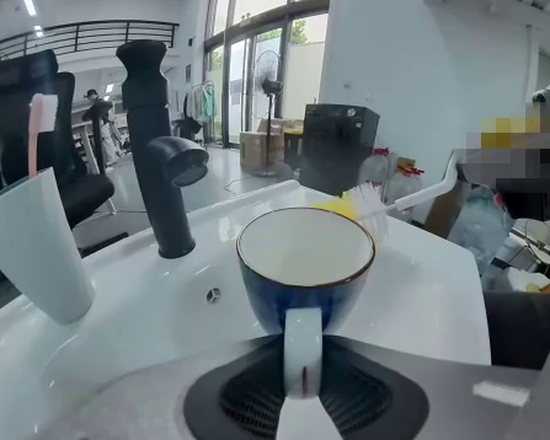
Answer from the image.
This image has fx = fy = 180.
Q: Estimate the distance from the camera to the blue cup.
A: 8.4 cm
